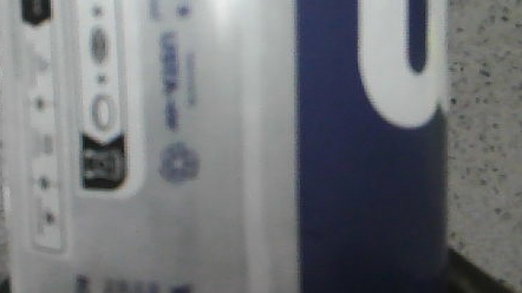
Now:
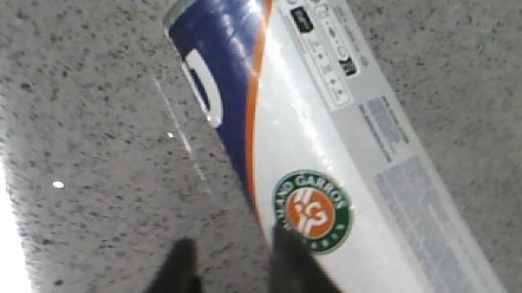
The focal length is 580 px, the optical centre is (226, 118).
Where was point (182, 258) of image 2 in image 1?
on the gripper
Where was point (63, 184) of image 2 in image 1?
out of view
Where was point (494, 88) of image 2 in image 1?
out of view
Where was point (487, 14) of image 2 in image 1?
out of view
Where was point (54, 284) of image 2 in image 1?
out of view
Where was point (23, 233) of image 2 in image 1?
out of view
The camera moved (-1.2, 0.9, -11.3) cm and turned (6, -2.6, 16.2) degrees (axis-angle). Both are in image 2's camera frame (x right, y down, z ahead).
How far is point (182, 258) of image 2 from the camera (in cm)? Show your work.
Same point in image 1: it moves with the camera, so can't triangulate
Depth by eye ≈ 10.2 cm
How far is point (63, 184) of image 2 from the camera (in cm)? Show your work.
Same point in image 1: out of view, so can't triangulate
Depth by eye ≈ 25.1 cm
